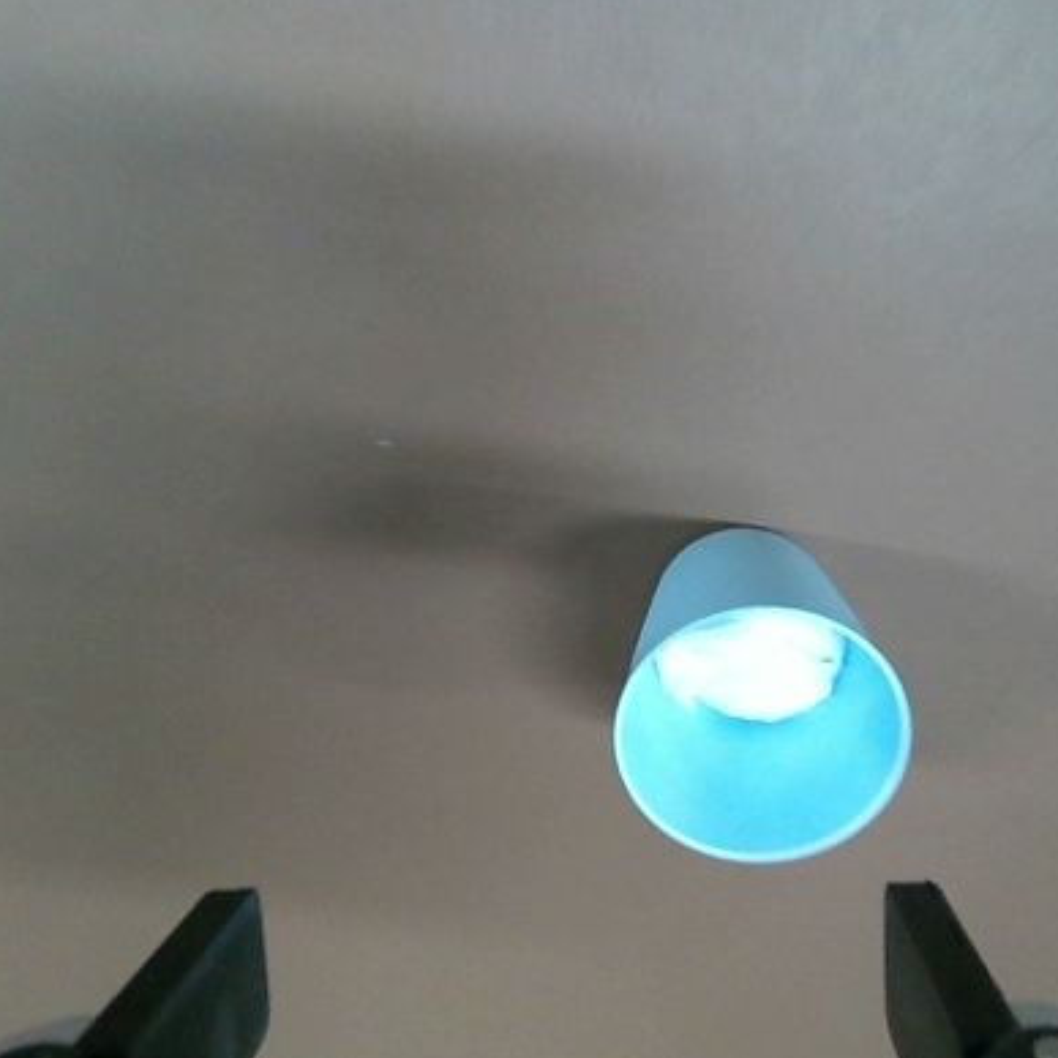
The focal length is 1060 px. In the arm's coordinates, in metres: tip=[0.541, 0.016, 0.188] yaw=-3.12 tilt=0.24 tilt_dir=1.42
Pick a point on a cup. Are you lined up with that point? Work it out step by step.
Cup: at (767, 726)
Spot straight below the gripper: (630, 509)
Offset right in the picture ≈ 0.044 m
Offset up in the picture ≈ -0.066 m
Picture right, in the arm's axes = (cos(yaw), sin(yaw)) = (cos(-3.12), sin(-3.12)) = (-1.000, -0.022)
Picture up, in the arm's axes = (-sin(yaw), cos(yaw)) = (0.022, -1.000)
Move = offset right * picture right + offset up * picture up = 0.044 * (-1.000, -0.022) + (-0.066) * (0.022, -1.000) = (-0.045, 0.065) m
Target = tip + move = (0.541, 0.016) + (-0.045, 0.065) = (0.496, 0.081) m
Length of the move = sqrt((-0.045)^2 + 0.065^2) = 0.079 m
Lined up (within 0.02 m)? 0.079 >= 0.02, so no
